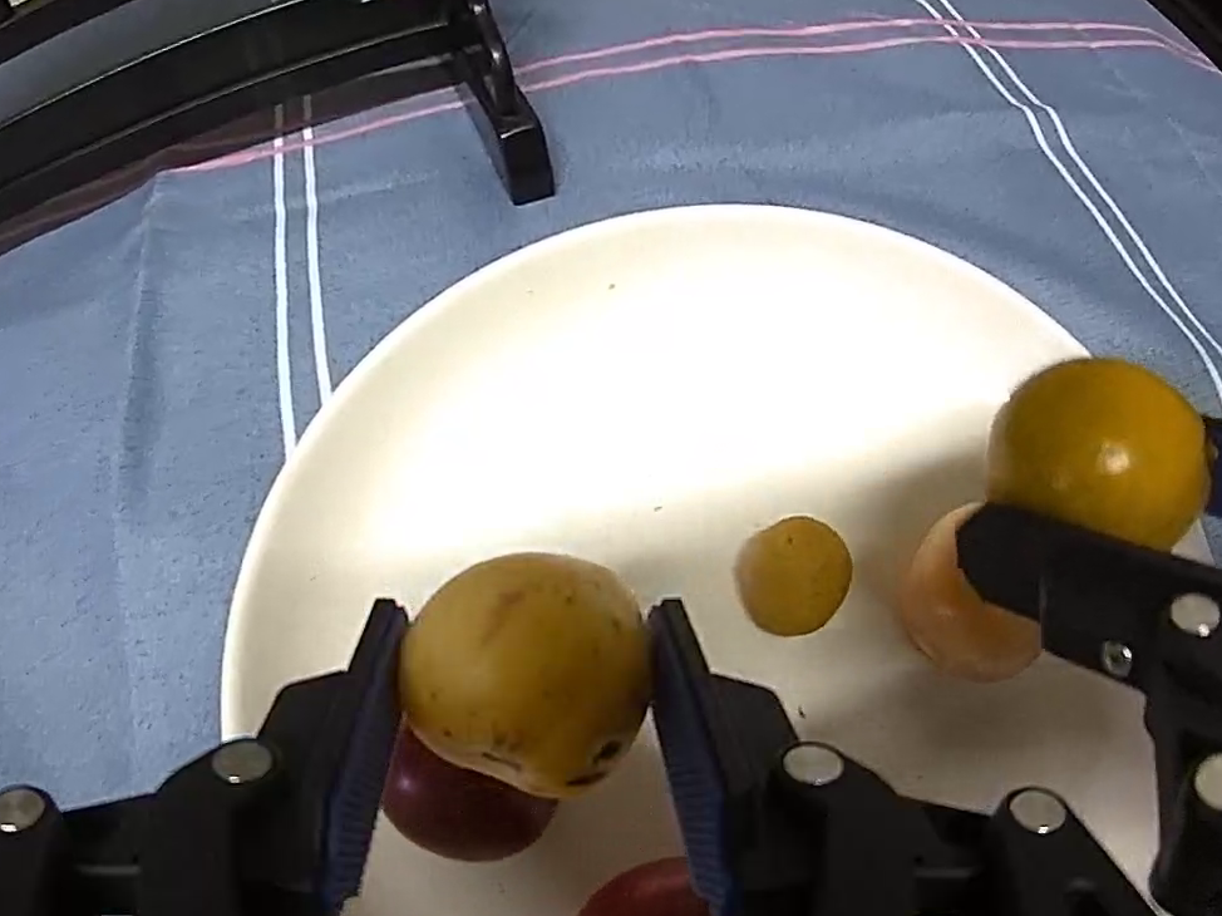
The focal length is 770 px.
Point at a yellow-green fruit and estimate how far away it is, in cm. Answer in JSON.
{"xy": [526, 658], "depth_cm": 9.7}
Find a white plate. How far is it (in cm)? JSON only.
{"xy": [631, 392], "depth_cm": 21.1}
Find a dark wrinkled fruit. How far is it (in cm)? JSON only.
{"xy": [443, 806], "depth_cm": 13.5}
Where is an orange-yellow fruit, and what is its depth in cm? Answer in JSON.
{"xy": [1098, 443], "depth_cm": 9.1}
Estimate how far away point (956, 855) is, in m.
0.064
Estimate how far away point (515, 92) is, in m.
0.263
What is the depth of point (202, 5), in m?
0.366
